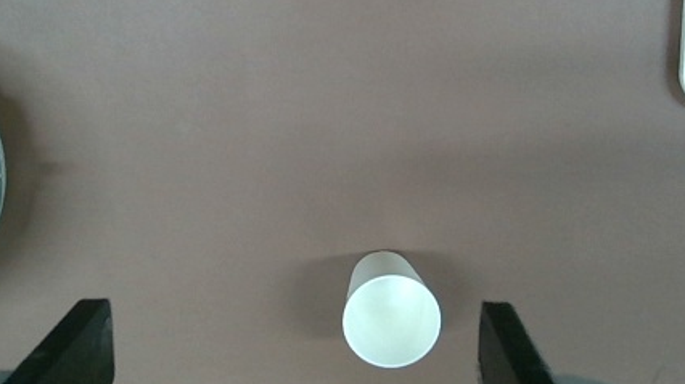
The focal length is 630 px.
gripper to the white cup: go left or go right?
right
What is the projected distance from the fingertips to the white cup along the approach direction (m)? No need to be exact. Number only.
0.31
